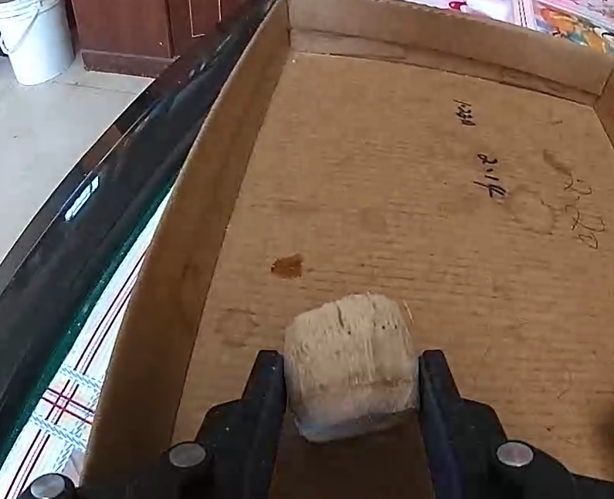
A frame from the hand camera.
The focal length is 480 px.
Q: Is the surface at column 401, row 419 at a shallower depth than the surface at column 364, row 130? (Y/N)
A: Y
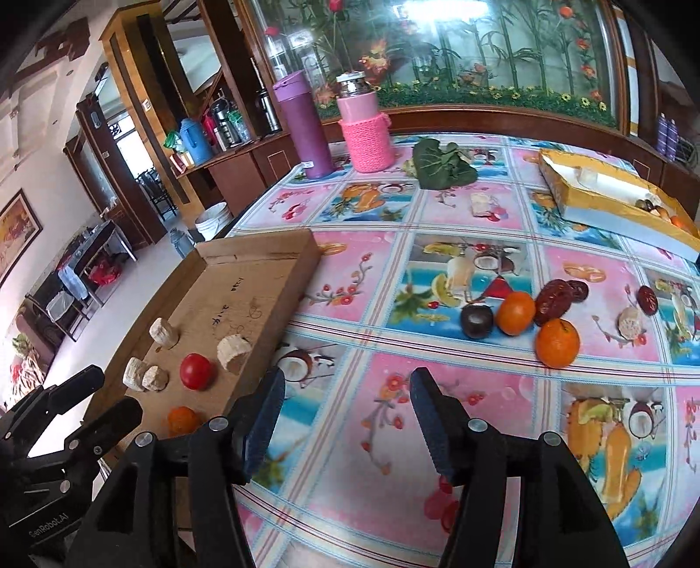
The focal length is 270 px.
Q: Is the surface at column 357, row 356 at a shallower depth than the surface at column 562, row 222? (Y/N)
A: Y
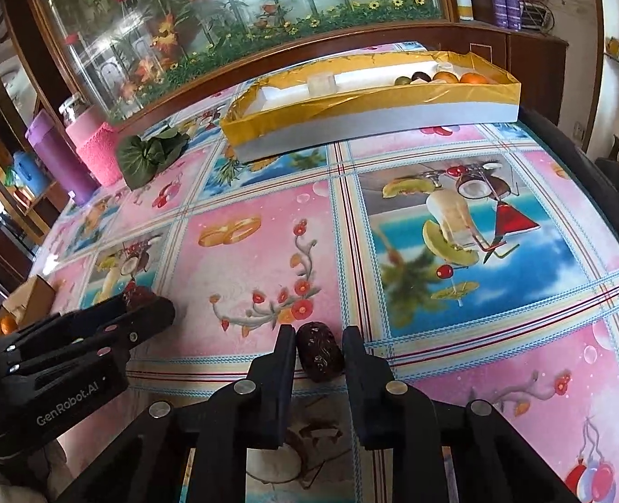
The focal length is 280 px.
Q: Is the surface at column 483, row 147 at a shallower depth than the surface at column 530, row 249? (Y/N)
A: N
